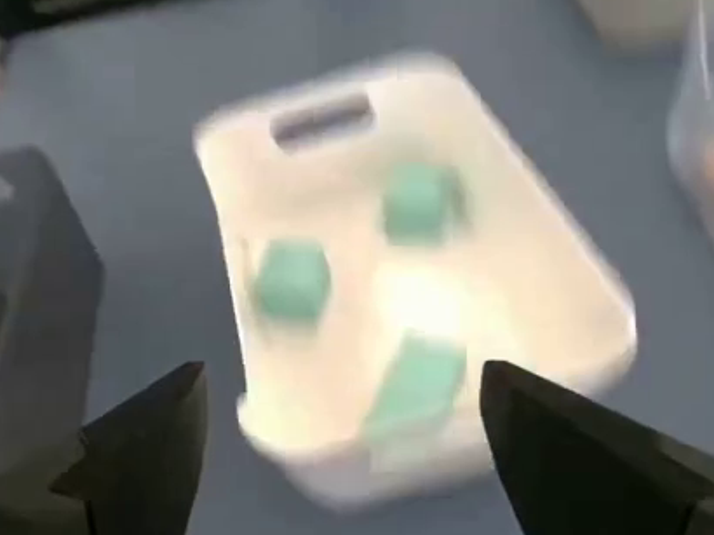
Query: distance from camera to the pale mint block at pixel (295, 274)? Reply in plain English.
Result: From the lens, the pale mint block at pixel (295, 274) is about 27.6 centimetres away.
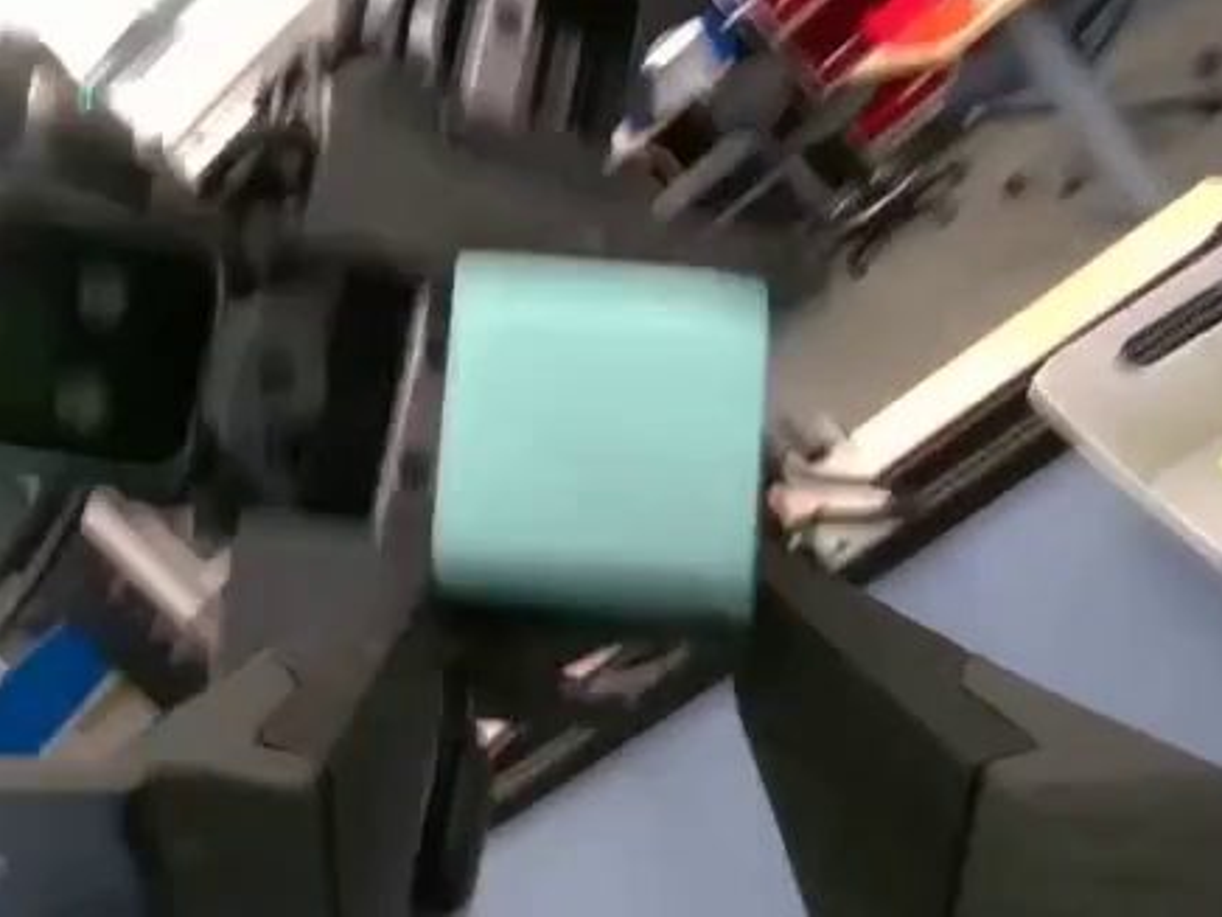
Query: distance from camera to the block at pixel (609, 351)? Reply in plain English.
Result: From the lens, the block at pixel (609, 351) is about 9.1 centimetres away.
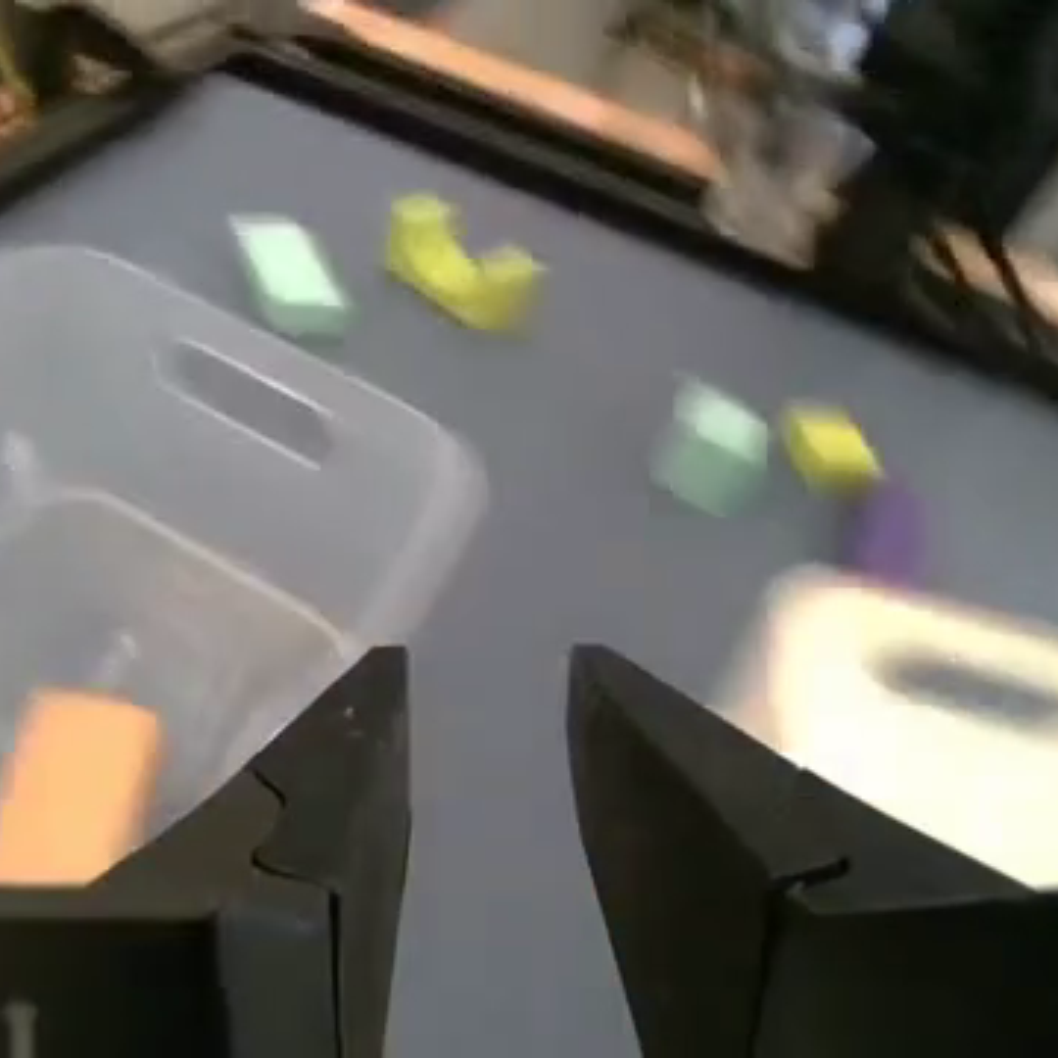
Query: distance from camera to the mint-teal cube at pixel (715, 451)? Reply in plain English.
Result: From the lens, the mint-teal cube at pixel (715, 451) is about 35.6 centimetres away.
